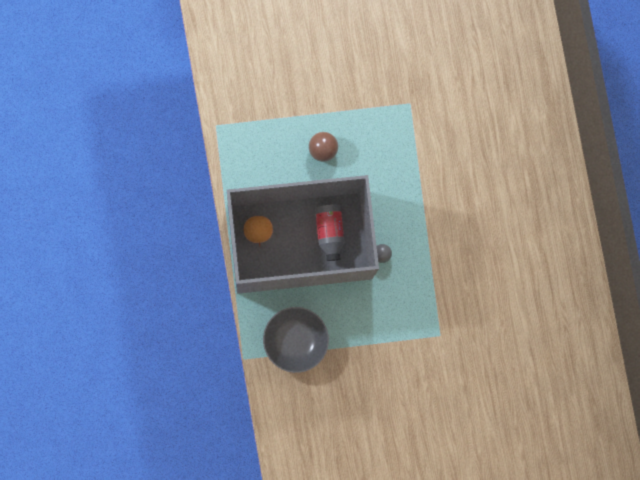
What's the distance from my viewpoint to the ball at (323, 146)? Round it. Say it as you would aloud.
four hundred twenty-six centimetres
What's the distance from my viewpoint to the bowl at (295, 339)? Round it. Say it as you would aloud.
four hundred twenty-seven centimetres
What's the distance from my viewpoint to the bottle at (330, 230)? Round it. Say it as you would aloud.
four hundred twenty-four centimetres
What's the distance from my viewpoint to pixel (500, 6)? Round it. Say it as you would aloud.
four hundred thirty-eight centimetres
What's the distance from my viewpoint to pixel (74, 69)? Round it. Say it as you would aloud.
four hundred ninety-seven centimetres
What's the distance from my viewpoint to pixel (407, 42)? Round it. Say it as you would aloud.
four hundred thirty-six centimetres
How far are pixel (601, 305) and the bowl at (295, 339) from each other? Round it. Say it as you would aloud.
sixty-eight centimetres
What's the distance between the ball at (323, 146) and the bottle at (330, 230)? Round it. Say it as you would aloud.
nineteen centimetres
